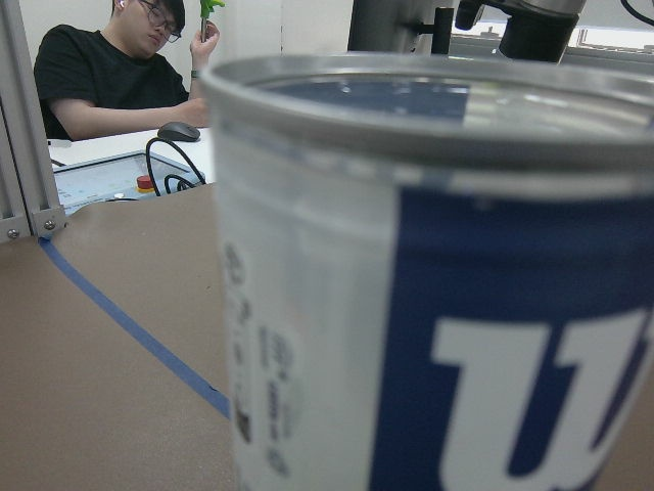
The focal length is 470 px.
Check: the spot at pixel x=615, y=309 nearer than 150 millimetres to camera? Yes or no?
Yes
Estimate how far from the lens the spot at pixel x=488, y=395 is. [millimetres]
88 millimetres
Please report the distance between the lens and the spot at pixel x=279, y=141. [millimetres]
92 millimetres
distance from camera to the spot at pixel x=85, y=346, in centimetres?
33.1 centimetres
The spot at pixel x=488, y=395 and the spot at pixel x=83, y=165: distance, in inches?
37.5 inches
